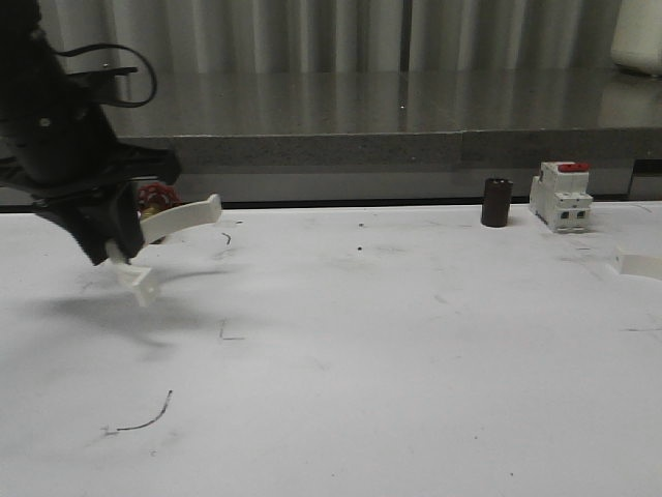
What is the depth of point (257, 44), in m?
1.198
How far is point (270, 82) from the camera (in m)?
1.214
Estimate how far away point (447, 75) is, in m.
1.275
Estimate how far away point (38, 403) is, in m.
0.340
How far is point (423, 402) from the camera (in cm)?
33.8
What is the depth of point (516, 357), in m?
0.378
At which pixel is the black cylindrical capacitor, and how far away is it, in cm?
(499, 196), 57.3 cm
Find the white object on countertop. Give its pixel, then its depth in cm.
(637, 44), 101.3 cm
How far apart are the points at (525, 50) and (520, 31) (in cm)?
8.1
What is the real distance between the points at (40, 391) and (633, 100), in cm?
114.4
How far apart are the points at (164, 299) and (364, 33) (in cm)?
100.2
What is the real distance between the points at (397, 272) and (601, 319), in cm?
18.1
